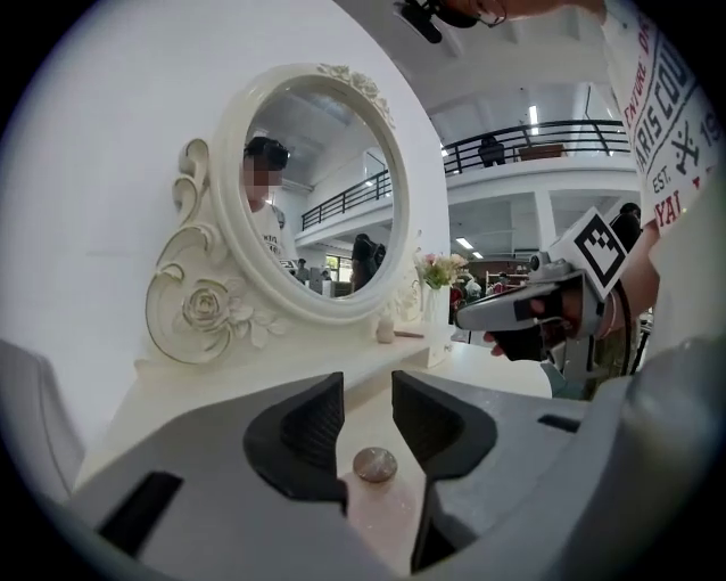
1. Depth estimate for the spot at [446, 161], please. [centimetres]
279cm
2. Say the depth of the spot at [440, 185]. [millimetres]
855mm
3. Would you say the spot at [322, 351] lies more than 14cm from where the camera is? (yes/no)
Yes
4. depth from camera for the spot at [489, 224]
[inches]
137in
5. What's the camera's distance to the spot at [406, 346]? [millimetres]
361mm
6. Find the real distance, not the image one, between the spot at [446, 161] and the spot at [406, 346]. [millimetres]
3999mm
